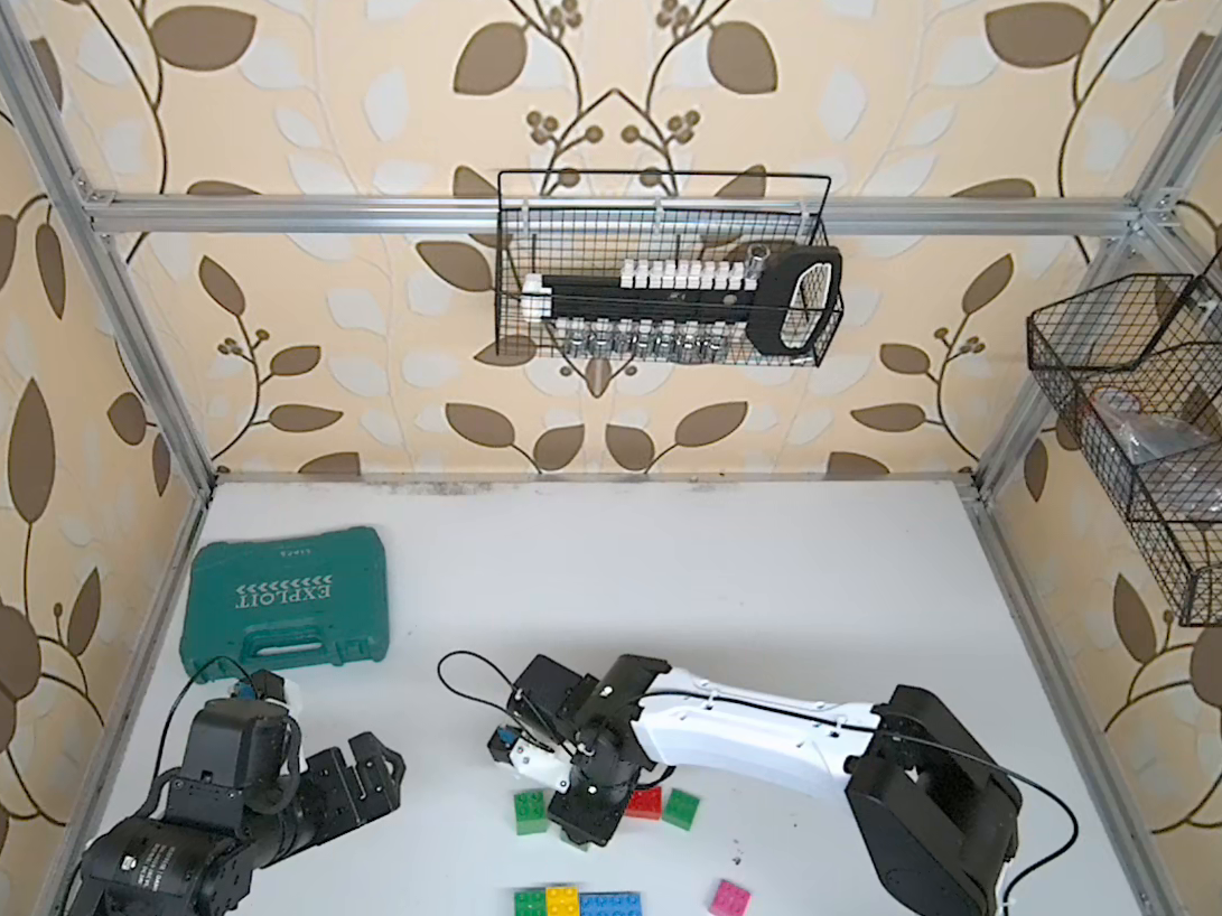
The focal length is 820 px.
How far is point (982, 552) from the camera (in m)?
1.15
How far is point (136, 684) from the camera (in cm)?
107.1
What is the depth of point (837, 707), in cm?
54.8
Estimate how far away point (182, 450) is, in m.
1.21
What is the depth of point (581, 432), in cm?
120.6
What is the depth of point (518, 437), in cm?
121.4
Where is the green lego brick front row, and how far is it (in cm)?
(530, 907), 81.4 cm
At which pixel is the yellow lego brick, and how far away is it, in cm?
(563, 902), 81.6 cm
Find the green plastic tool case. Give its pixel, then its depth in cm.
(322, 599), 103.2 cm
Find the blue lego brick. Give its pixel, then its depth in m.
(596, 910), 0.830 m
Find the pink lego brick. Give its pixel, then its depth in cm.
(729, 903), 83.0 cm
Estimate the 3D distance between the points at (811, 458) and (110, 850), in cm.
104.7
